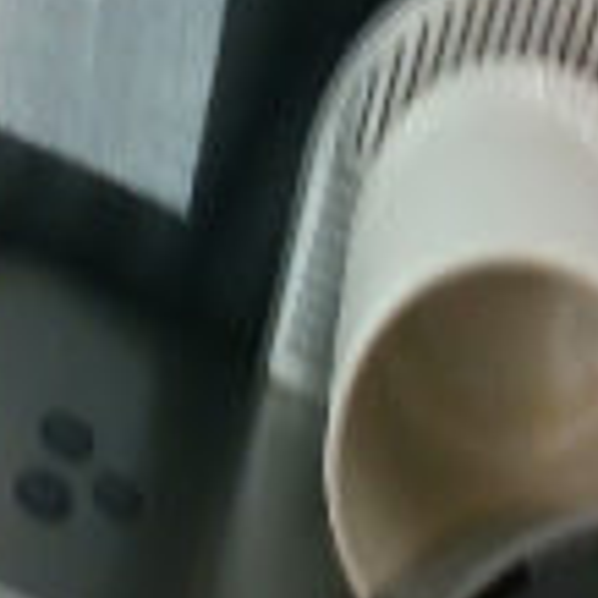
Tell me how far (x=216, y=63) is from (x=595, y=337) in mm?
135

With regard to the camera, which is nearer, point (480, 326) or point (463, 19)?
point (463, 19)

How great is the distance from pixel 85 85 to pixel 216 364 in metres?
0.078

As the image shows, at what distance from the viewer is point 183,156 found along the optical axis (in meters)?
0.454

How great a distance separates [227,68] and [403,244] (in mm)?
109

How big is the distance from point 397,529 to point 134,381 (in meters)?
0.095

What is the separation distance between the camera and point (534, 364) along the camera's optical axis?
43.0 centimetres

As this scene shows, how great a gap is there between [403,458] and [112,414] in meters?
0.090

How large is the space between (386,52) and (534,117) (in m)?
0.048

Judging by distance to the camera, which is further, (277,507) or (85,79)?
(85,79)

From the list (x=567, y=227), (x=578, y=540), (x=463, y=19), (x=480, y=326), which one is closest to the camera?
(x=578, y=540)

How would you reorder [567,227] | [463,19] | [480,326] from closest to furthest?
1. [567,227]
2. [463,19]
3. [480,326]

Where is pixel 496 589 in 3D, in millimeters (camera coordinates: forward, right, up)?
(195, 28, -28)

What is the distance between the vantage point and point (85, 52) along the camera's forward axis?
450 mm

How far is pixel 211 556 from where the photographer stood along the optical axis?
38.8 cm

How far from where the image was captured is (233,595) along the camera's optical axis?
382 mm

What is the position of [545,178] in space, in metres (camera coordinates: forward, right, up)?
(0.362, 0.066, 0.022)

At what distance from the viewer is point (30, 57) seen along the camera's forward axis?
1.490ft

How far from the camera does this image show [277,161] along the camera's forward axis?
44.9 cm

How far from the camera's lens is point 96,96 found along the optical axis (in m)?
0.454

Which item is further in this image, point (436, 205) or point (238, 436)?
point (238, 436)

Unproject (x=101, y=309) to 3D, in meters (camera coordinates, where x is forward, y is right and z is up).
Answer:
(0.451, -0.067, -0.002)

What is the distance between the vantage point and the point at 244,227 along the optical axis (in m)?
0.457
